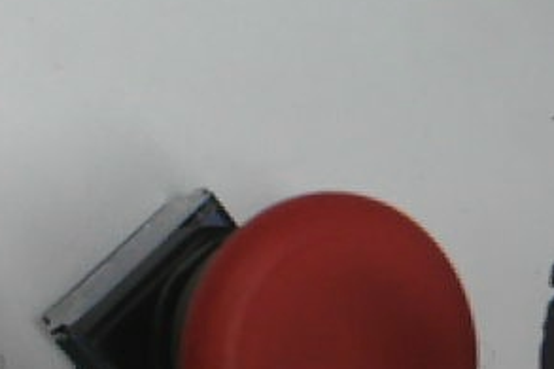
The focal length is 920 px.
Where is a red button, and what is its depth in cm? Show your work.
Pixel: (328, 352)
Edge pixels: (180, 360), (475, 360)
Apparent span = 475 - 180 = 295 px
True span ≈ 3.7 cm
Distance = focal length * true span / apparent span = 920 * 3.7 / 295 = 11.5 cm
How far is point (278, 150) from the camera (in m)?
0.192
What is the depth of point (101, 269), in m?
0.169
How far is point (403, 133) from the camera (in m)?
0.205
